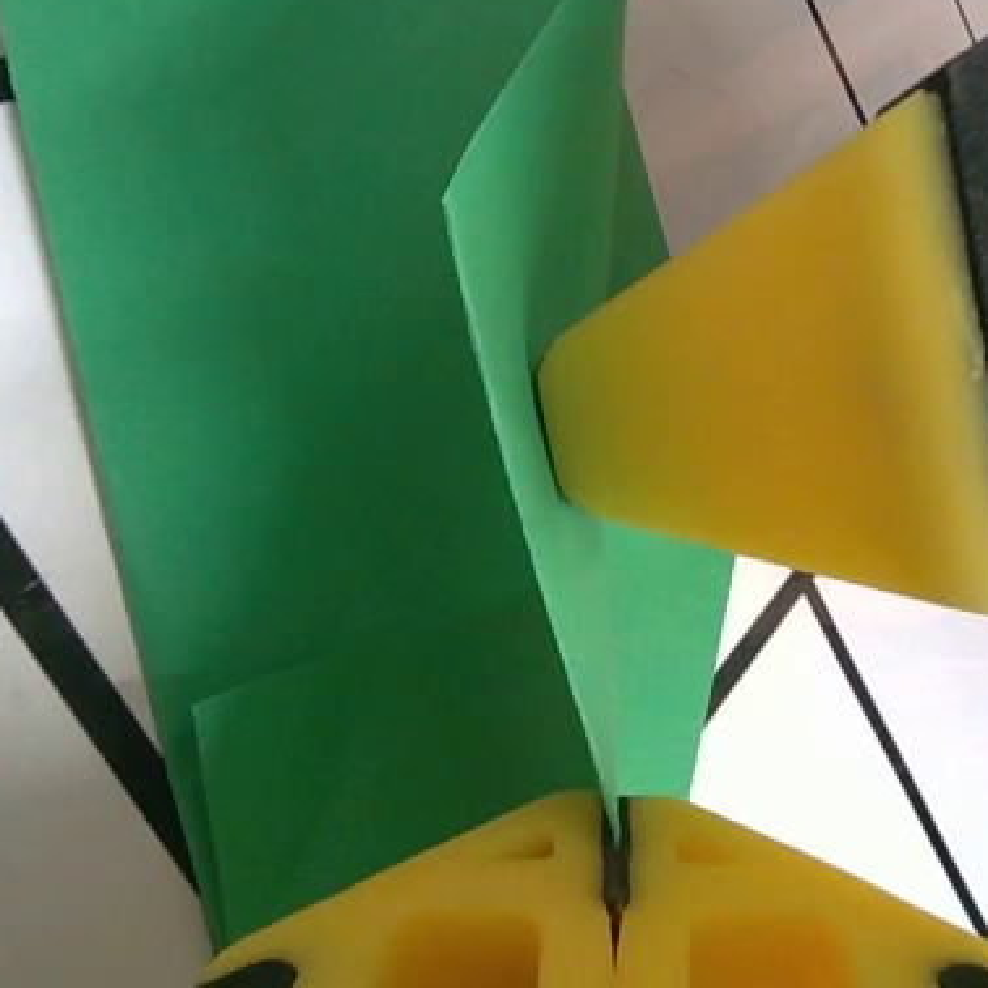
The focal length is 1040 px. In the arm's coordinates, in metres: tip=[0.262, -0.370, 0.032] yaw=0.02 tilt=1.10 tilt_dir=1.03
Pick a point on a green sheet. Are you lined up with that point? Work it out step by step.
Green sheet: pixel (267, 35)
Where the gripper would land if it went straight down: (458, 854)
Offset right in the picture ≈ -0.036 m
Offset up in the picture ≈ 0.085 m
Picture right, in the arm's axes = (cos(yaw), sin(yaw)) = (cos(0.02), sin(0.02)) = (1.000, 0.020)
Picture up, in the arm's axes = (-sin(yaw), cos(yaw)) = (-0.020, 1.000)
Move = offset right × picture right + offset up × picture up = -0.036 × (1.000, 0.020) + 0.085 × (-0.020, 1.000) = (-0.038, 0.084) m
Goal = tip + move = (0.262, -0.370) + (-0.038, 0.084) = (0.224, -0.286) m
Distance to move = √((-0.038)² + 0.084²) = 0.092 m
Lined up (within 0.02 m)? 0.092 ≥ 0.02, so no
